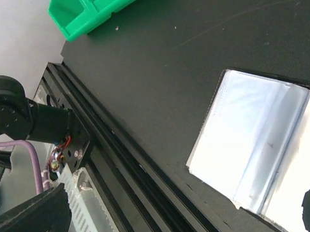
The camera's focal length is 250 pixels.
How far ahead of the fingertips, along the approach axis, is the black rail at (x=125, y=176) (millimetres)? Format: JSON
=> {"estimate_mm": 164}
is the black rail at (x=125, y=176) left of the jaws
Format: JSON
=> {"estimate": true}
